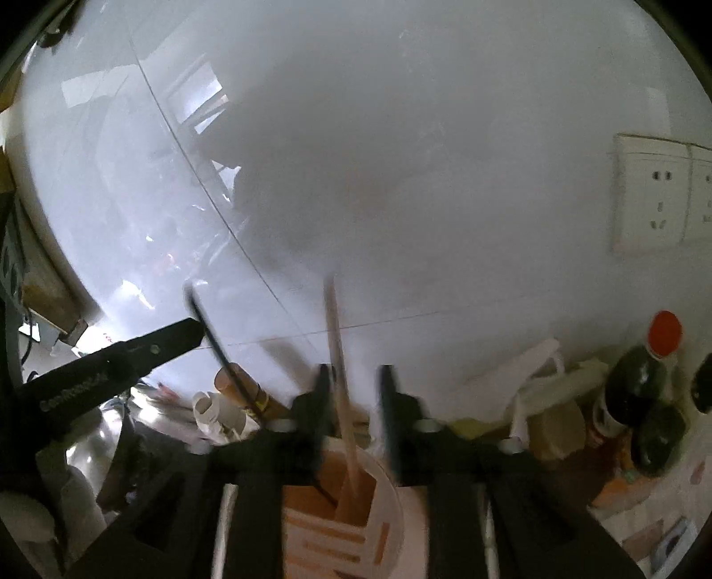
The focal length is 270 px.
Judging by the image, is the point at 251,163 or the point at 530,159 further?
the point at 251,163

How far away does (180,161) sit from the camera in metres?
0.146

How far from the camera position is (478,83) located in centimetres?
9.5

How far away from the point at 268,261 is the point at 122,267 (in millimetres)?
217

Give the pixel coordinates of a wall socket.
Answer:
(654, 192)

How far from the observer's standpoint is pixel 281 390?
1.042ft

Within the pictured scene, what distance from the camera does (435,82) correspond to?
100mm

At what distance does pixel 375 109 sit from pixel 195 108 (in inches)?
4.59

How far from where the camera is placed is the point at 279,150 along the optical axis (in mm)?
138

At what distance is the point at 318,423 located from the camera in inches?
3.23

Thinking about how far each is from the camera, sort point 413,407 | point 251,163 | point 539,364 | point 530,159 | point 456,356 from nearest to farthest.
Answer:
point 413,407 < point 530,159 < point 251,163 < point 539,364 < point 456,356

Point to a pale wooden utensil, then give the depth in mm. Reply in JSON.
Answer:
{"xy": [338, 356], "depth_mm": 239}

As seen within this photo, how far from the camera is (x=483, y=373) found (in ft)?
0.744

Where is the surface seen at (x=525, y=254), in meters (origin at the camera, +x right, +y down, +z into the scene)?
(0.109, -0.031, 0.151)

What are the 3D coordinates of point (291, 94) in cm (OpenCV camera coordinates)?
(-3.5, -11.3, 11.4)

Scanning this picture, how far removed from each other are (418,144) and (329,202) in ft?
0.206

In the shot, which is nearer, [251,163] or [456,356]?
[251,163]

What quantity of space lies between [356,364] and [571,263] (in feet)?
0.662

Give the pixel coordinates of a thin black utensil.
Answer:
(213,339)

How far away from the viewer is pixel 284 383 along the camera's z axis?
1.003 feet
